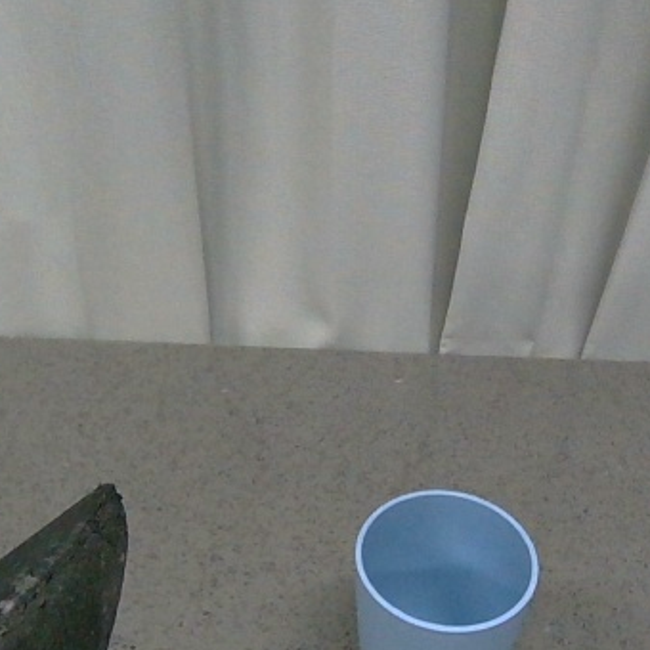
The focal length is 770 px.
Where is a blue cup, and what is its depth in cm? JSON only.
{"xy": [448, 564], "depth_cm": 37.9}
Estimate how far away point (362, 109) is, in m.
0.548
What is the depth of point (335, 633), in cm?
41.6
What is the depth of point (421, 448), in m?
0.555
